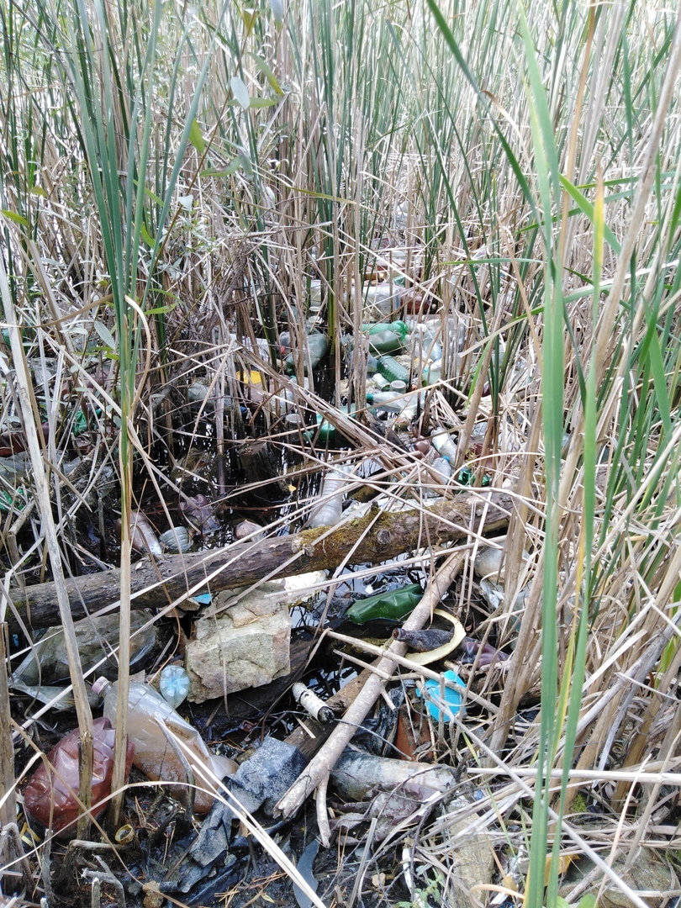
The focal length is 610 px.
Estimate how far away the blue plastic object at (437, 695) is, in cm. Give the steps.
Opposite edges: (445, 671), (445, 722)
True size: about 12.1 cm
Size in the image = 722 - 671 = 51 px
Depth = focal length * true size / size in the image = 610 * 12.1 / 51 = 144.7 cm
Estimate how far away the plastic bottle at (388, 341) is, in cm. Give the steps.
Opposite edges: (368, 341), (403, 341)
True size: about 17.4 cm
Size in the image = 403 - 368 = 35 px
Depth = focal length * true size / size in the image = 610 * 17.4 / 35 = 303.3 cm
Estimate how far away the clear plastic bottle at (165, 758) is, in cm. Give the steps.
Opposite edges: (95, 682), (215, 792)
True size: about 35.2 cm
Size in the image = sqrt((215 - 95)^2 + (792 - 682)^2) = 163 px
Depth = focal length * true size / size in the image = 610 * 35.2 / 163 = 131.7 cm
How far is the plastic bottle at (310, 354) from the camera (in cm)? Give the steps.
Opposite edges: (325, 334), (288, 372)
True size: about 24.9 cm
Size in the image = sqrt((325 - 288)^2 + (372 - 334)^2) = 53 px
Depth = focal length * true size / size in the image = 610 * 24.9 / 53 = 286.6 cm
